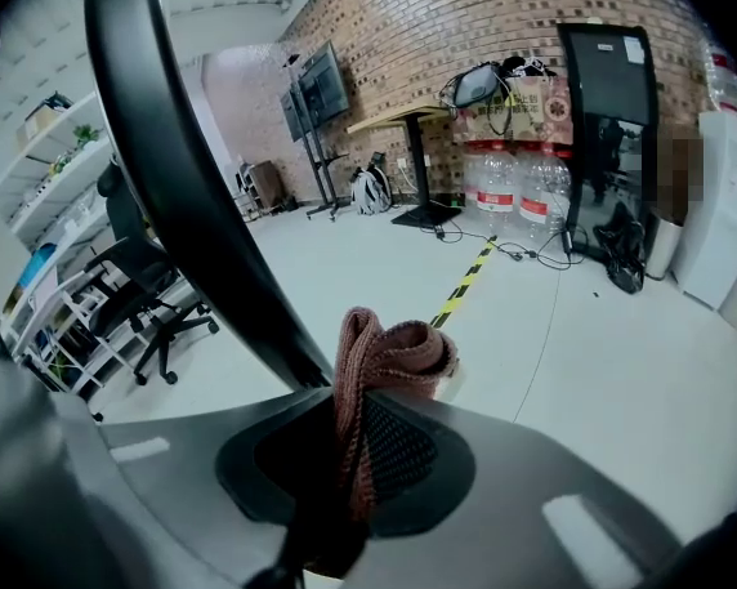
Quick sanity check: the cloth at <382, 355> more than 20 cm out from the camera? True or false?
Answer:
False.
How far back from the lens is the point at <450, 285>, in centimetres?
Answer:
About 72.5 cm from the camera.
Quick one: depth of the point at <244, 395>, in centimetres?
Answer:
Around 54.6 cm.
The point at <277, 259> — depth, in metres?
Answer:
Approximately 1.348 m.
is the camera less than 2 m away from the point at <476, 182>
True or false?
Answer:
True.
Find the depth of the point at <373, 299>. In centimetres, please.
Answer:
I'd estimate 76.9 cm.
